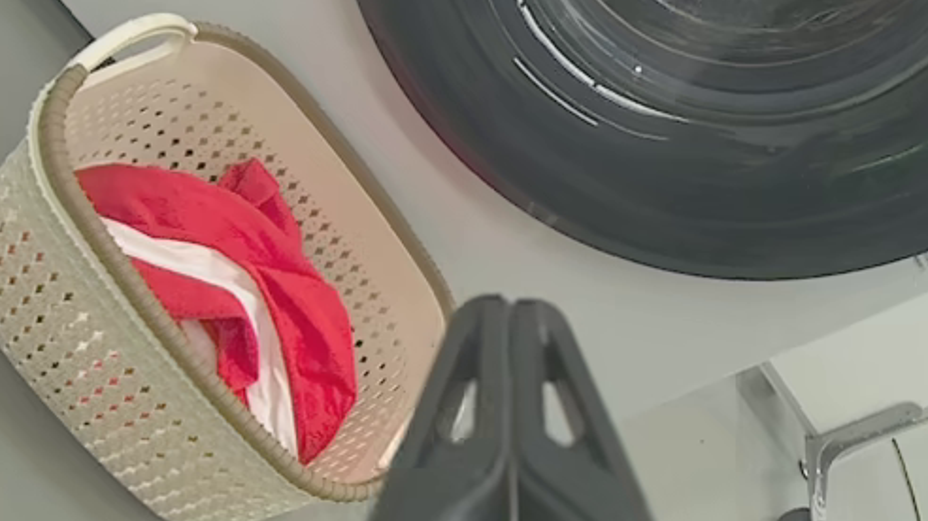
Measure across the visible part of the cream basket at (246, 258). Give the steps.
True span ~ 22.7 cm
Edge pixels: (52, 410), (363, 168)
Span in pixels = sqrt((363 - 52)**2 + (410 - 168)**2) = 394 px
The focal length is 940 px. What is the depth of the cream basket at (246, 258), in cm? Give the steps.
Depth = focal length * true span / span in pixels = 940 * 22.7 / 394 = 54.2 cm
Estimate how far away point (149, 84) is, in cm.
54.7
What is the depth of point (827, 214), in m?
0.514
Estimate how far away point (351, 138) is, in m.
0.606
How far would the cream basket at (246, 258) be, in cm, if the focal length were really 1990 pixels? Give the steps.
Depth = focal length * true span / span in pixels = 1990 * 22.7 / 394 = 114.7 cm
